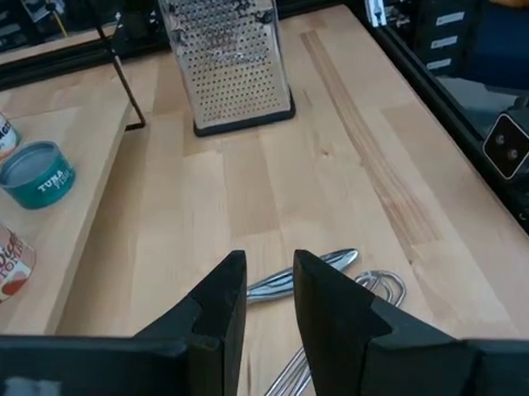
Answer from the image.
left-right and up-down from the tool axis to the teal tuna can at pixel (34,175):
Left by 0.204m, down by 0.037m
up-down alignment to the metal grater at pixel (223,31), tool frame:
Up by 0.095m
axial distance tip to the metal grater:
0.300m
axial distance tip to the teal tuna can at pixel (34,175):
0.233m
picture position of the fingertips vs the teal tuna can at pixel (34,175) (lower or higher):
Lower
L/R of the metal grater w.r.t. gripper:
Left
